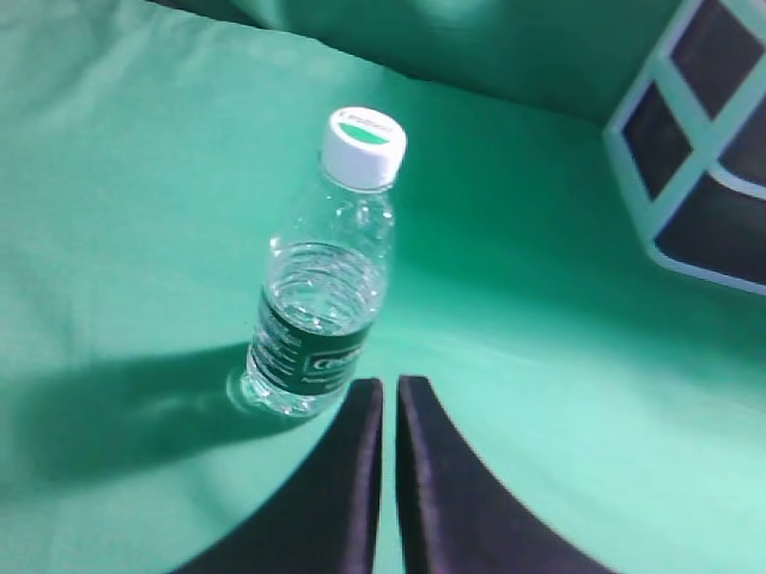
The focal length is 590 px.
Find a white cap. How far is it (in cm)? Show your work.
Location: (365, 144)
Endpoints: (324, 138), (401, 160)
Size in the image = √((401 − 324)² + (160 − 138)²) = 80 px
Actual size ≈ 3.1 cm
Distance = focal length × actual size / size in the image = 590 × 3.1 / 80 = 22.9 cm
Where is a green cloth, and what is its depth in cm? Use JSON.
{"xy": [600, 373], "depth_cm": 41.3}
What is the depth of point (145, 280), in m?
0.36
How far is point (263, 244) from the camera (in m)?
0.41
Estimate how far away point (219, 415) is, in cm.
31.4
